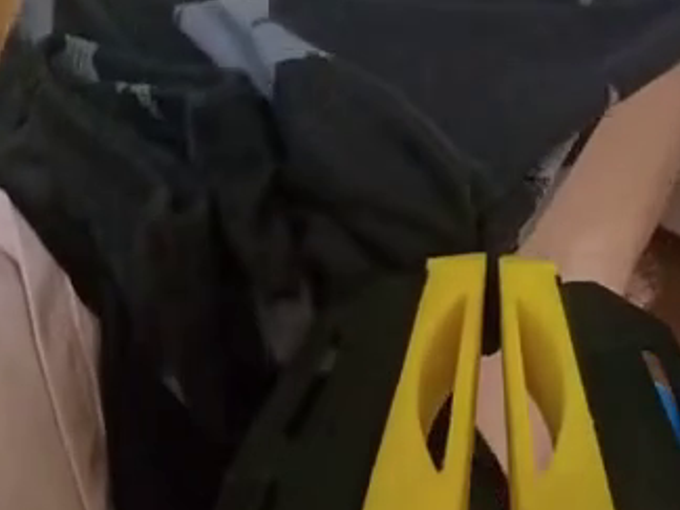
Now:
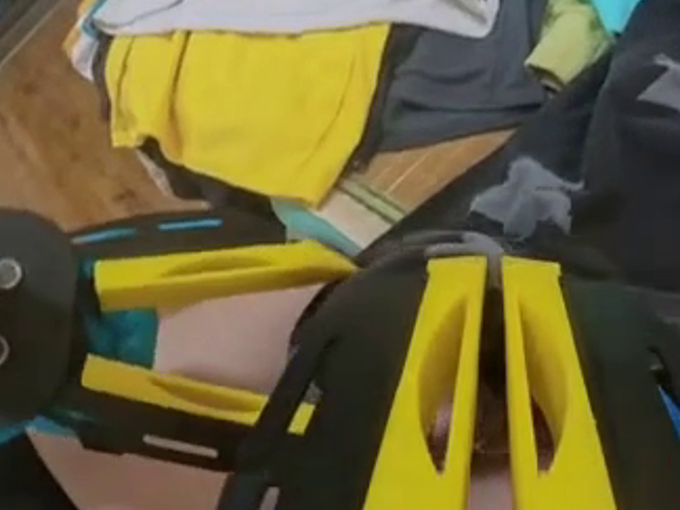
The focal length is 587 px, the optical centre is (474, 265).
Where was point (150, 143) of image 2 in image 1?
out of view
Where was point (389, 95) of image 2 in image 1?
out of view
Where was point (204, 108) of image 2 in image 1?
out of view
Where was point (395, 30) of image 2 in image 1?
out of view
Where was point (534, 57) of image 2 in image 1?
out of view
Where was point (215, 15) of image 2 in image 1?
out of view
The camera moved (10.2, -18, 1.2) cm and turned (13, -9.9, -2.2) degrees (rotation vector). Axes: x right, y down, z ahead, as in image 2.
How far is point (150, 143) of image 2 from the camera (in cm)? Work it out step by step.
Same point in image 1: out of view, so can't triangulate
Depth ≈ 54.7 cm
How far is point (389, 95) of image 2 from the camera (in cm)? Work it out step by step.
Same point in image 1: out of view, so can't triangulate
Depth ≈ 44.9 cm
